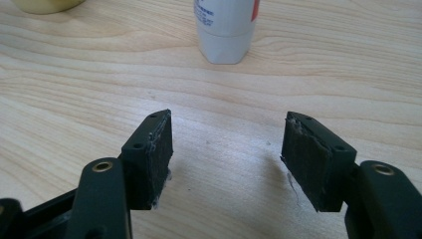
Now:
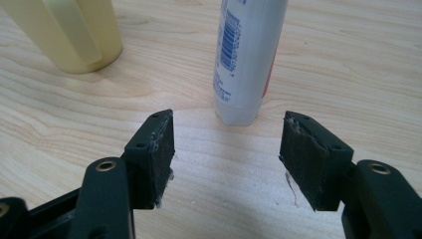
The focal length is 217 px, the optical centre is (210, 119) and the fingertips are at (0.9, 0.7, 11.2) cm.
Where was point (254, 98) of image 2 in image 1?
[241, 20]
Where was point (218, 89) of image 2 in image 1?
[199, 9]
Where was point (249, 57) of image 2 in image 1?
out of view
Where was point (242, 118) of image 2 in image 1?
[229, 52]
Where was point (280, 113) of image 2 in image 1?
[274, 50]
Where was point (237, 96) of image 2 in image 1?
[221, 16]
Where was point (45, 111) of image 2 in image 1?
[2, 53]
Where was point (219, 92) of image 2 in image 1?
[200, 13]
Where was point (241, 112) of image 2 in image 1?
[227, 41]
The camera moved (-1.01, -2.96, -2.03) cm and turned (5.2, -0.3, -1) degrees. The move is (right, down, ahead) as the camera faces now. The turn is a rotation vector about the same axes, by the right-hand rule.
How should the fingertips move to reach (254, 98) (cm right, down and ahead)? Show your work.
Same point in image 1: (241, 20)
Lens distortion: small
Corrected for the turn = (241, 20) rotated by (-5.2, 0.3, 1) degrees = (243, 43)
Disparity in y = 43 − 98 = -55 px
Pixels from centre = 43 − 119 = -76 px
Depth = (focal length × move down − pixels from centre × move ahead) ÷ disparity = (217 × (-2.96) − (-76) × (-2.03)) ÷ (-55) = (-642.32 − 154.28) ÷ (-55) = -796.6 ÷ (-55) = 14.5 cm
Right of the camera = (x − centre x) × depth ÷ focal length = (254 − 210) × 14.5 ÷ 217 = 2.9 cm
Down from the camera = (y − centre y) × depth ÷ focal length = (98 − 119) × 14.5 ÷ 217 = -1.4 cm
From the fingertips = (right, down, depth) − fingertips = (2.9, -1.4, 14.5) − (0.9, 0.7, 11.2) = (2.0, -2.1, 3.3) cm
Would the fingertips close on that exact spot? no
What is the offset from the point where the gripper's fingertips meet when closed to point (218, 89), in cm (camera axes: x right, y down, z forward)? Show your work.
Same point in image 1: (199, 9)
Lens distortion: small
Corrected for the turn = (199, 9) rotated by (-5.2, 0.3, 1) degrees = (202, 33)
Disparity in y = 33 − 89 = -56 px
Pixels from centre = 33 − 119 = -86 px
Depth = (focal length × move down − pixels from centre × move ahead) ÷ disparity = (217 × (-2.96) − (-86) × (-2.03)) ÷ (-56) = (-642.32 − 174.58) ÷ (-56) = -816.9 ÷ (-56) = 14.6 cm
Right of the camera = (x − centre x) × depth ÷ focal length = (218 − 210) × 14.6 ÷ 217 = 0.5 cm
Down from the camera = (y − centre y) × depth ÷ focal length = (89 − 119) × 14.6 ÷ 217 = -2.0 cm
From the fingertips = (right, down, depth) − fingertips = (0.5, -2.0, 14.6) − (0.9, 0.7, 11.2) = (-0.4, -2.7, 3.4) cm
Would the fingertips close on that exact spot? no
